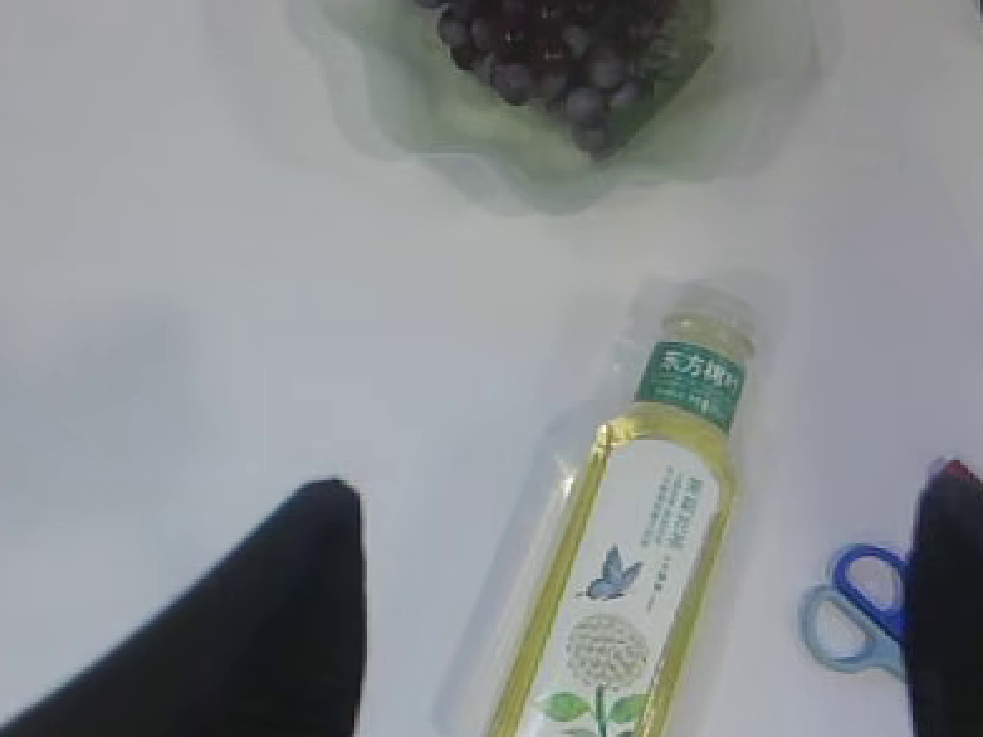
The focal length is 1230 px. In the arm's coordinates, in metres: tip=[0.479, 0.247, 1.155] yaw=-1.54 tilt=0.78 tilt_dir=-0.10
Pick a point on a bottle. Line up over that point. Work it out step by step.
Bottle: at (594, 680)
Where the gripper would land: (488, 712)
Error right in the image ≈ 0.035 m
Error up in the image ≈ 0.010 m
Image right, in the arm's axes = (cos(yaw), sin(yaw)) = (cos(-1.54), sin(-1.54)) = (0.031, -1.000)
Image up, in the arm's axes = (-sin(yaw), cos(yaw)) = (1.000, 0.031)
Move = error right × image right + error up × image up = 0.035 × (0.031, -1.000) + 0.010 × (1.000, 0.031) = (0.011, -0.035) m
Target = tip + move = (0.479, 0.247) + (0.011, -0.035) = (0.490, 0.212) m
Length of the move = √(0.011² + (-0.035)²) = 0.037 m
Lined up to begin with (within 0.02 m)? 0.037 ≥ 0.02, so no
